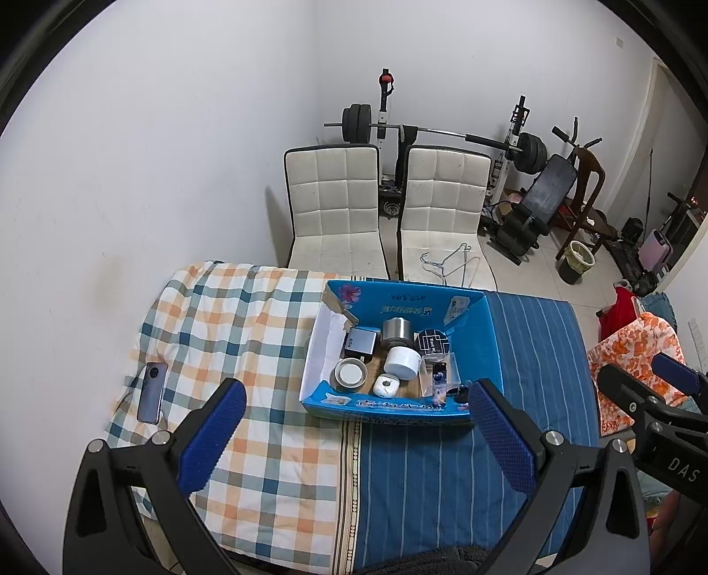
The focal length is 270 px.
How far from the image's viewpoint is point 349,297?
56.5 cm

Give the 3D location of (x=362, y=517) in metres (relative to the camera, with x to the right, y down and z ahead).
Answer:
(0.012, 0.390, 0.373)

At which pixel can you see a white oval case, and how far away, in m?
[386,386], 0.496 m

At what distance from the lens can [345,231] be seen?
1258 millimetres

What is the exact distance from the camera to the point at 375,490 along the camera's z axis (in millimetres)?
405

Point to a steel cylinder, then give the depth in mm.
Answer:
(397, 332), 531 mm

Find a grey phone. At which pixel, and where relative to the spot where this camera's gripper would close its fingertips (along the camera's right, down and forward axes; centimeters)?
(151, 392), offset (-48.8, 18.7, 35.8)

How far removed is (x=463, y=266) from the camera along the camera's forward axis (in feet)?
3.692

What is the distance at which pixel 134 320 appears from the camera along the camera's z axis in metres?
0.510

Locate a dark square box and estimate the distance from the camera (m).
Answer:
(361, 343), 0.548 m

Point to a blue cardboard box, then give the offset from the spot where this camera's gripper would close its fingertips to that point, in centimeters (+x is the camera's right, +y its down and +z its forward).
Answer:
(385, 409), offset (4.9, 14.0, 27.8)

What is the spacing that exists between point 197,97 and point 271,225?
817 millimetres

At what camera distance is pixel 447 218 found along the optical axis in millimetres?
1213

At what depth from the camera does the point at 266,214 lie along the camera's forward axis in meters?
1.234

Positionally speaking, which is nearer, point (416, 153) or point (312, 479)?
point (312, 479)

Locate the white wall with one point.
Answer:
(111, 177)

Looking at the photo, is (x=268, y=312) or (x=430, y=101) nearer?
(x=268, y=312)

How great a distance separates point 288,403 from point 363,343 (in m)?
0.197

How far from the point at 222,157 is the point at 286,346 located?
0.704m

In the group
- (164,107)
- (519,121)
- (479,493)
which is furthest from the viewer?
(519,121)

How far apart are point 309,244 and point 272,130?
61.2cm

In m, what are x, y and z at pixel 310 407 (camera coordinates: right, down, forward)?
(-0.073, 0.175, 0.416)

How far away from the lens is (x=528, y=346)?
567mm
